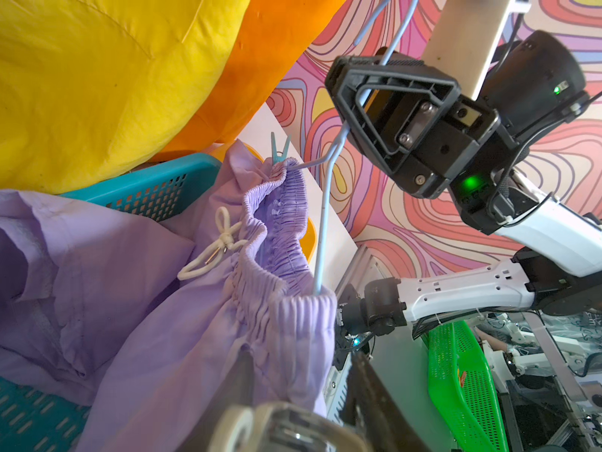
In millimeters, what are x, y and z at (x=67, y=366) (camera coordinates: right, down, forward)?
(-210, 118, 226)

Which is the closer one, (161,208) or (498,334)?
(161,208)

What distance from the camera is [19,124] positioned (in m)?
0.215

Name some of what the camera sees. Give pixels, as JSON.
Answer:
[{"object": "pale blue clothespin", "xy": [280, 150]}, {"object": "pale blue hanger", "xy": [322, 234]}]

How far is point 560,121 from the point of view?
0.707 ft

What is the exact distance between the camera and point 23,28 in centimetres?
16.6

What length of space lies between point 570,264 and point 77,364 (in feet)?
1.854

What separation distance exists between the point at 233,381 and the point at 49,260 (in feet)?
0.599

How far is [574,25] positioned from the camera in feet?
1.549

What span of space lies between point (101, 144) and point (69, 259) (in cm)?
8.1

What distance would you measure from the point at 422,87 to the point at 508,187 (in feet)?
0.600

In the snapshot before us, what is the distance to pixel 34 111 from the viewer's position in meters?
0.211

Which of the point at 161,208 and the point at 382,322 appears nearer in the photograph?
the point at 161,208

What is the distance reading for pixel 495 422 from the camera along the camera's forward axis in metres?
0.732

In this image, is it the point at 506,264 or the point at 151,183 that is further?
the point at 506,264

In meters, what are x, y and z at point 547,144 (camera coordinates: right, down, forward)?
(0.534, -0.166, 0.549)

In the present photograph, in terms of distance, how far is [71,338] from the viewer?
0.209m

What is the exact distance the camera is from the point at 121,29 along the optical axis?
166 mm
